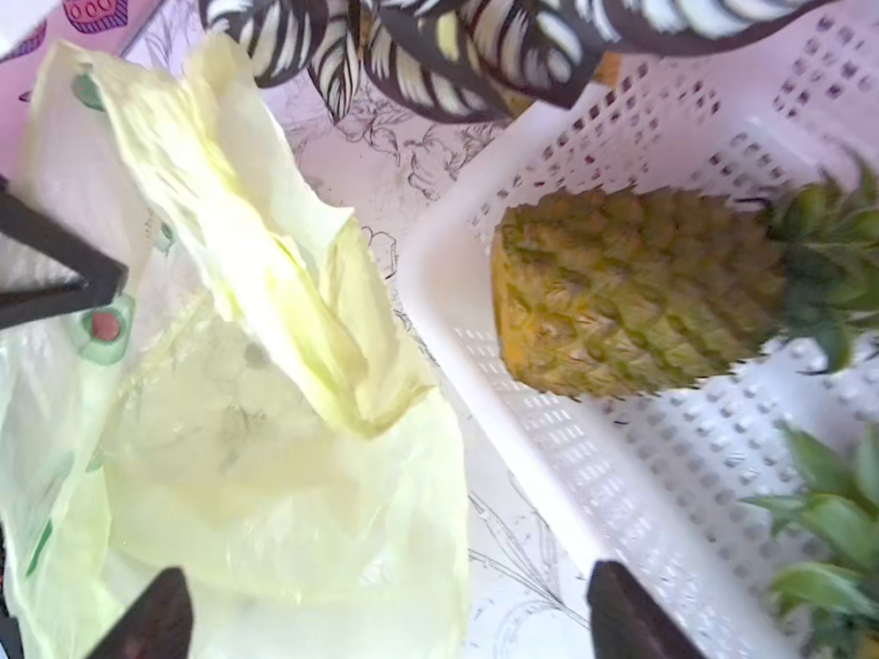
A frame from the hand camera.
the pineapple at pixel (643, 287) distance from fingertips: 0.201 meters
